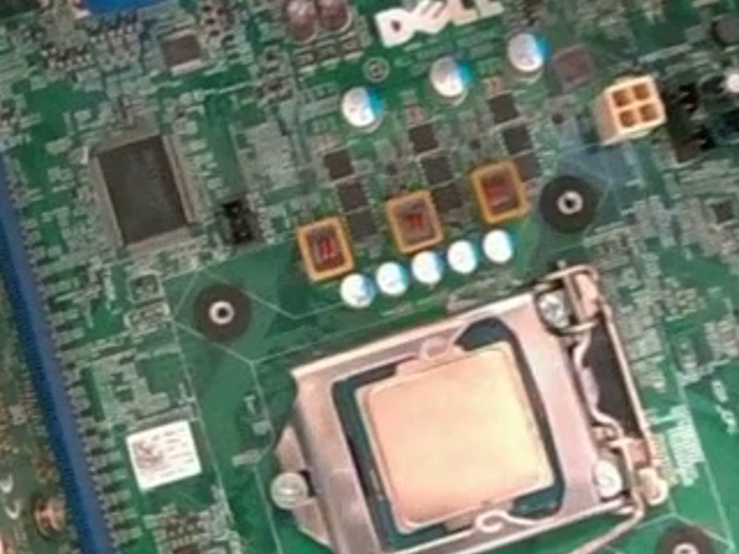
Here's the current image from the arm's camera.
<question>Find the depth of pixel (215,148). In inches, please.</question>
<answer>7.5</answer>
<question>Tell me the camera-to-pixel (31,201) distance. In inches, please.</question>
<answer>7.4</answer>
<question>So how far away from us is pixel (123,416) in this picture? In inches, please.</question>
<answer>7.4</answer>
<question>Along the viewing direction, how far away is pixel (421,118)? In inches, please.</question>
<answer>7.5</answer>
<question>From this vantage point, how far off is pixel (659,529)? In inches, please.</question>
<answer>7.4</answer>
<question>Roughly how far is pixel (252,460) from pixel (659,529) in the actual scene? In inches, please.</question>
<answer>3.3</answer>
